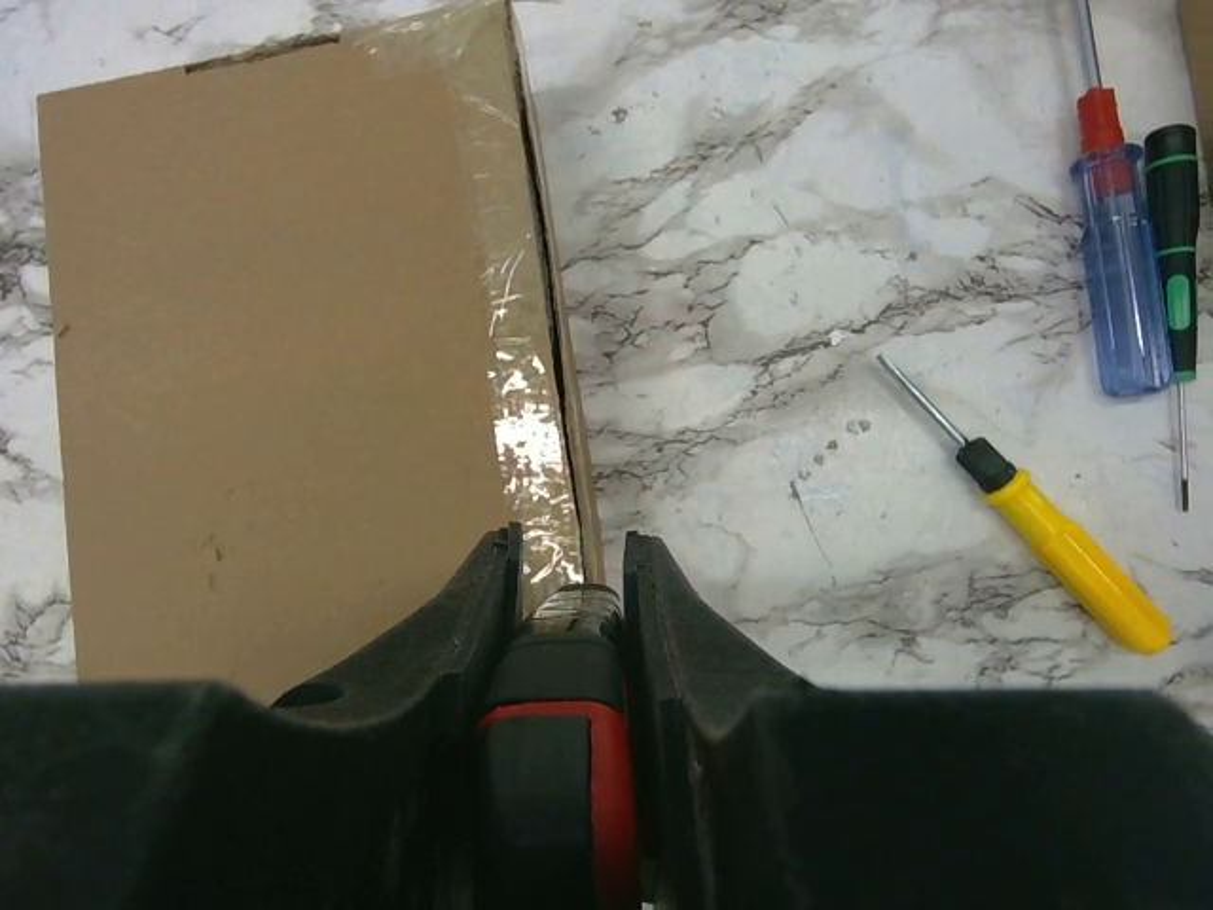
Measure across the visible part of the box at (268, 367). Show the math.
Physical span ≈ 18.2 cm
Edge pixels: (60, 402), (563, 319)
Span in the image = √((563 - 60)² + (402 - 319)²) = 510 px
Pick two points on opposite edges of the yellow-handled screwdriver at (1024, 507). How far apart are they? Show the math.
Physical span ≈ 14.7 cm
Edge pixels: (877, 358), (1163, 649)
Span in the image = √((1163 - 877)² + (649 - 358)²) = 408 px
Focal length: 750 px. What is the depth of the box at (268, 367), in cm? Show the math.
Depth = focal length · physical span / span in the image = 750 · 18.2 / 510 = 26.8 cm
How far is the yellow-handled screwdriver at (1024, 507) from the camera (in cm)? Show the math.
Depth = focal length · physical span / span in the image = 750 · 14.7 / 408 = 27.0 cm
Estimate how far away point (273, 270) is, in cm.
25.8
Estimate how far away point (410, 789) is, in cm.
6.1
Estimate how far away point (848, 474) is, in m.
0.297
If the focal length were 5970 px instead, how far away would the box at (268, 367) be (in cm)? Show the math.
Depth = focal length · physical span / span in the image = 5970 · 18.2 / 510 = 213.0 cm
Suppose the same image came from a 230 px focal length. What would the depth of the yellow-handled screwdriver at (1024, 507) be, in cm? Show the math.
Depth = focal length · physical span / span in the image = 230 · 14.7 / 408 = 8.3 cm
